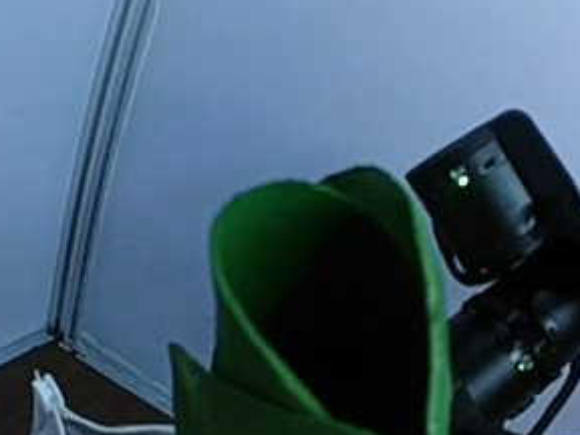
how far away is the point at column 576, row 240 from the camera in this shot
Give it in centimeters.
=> Approx. 30.0 cm.
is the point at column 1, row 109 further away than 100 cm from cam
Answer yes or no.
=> No.
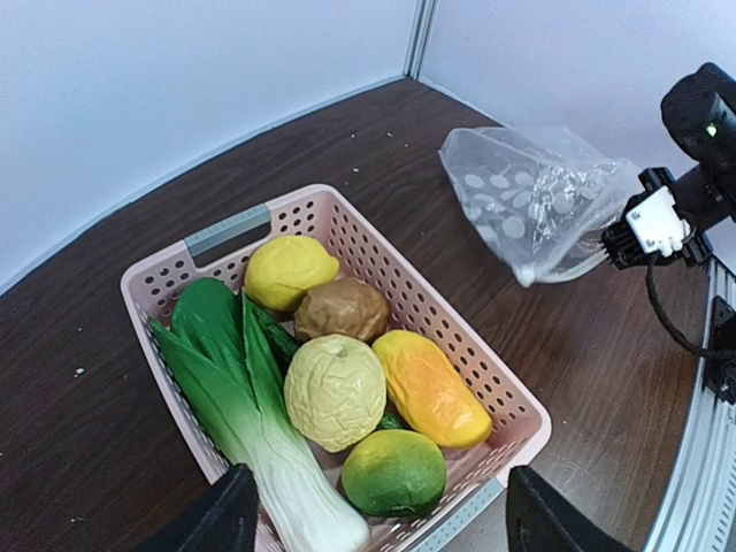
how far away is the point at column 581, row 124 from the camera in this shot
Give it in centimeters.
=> Approx. 59.6 cm.
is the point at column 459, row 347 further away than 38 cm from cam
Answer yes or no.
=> No.
